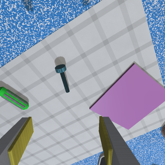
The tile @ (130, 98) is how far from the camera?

22cm

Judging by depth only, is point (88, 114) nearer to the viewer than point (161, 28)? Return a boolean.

False

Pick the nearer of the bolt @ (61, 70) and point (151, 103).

The bolt @ (61, 70)

